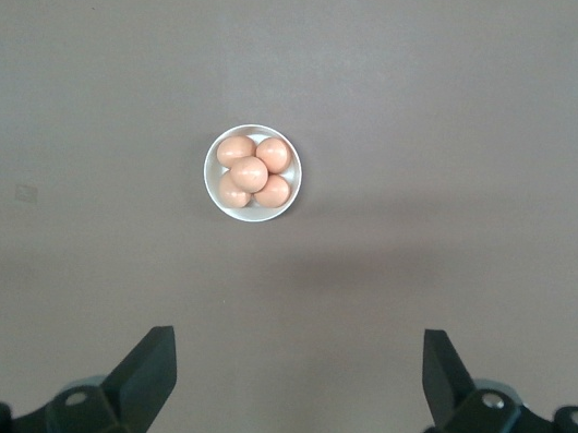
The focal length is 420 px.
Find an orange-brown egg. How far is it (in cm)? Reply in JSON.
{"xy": [272, 151], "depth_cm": 51.0}
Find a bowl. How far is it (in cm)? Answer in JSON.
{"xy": [253, 212], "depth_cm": 53.4}
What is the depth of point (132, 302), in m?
0.587
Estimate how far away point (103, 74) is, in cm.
54.4
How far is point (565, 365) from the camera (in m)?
0.600
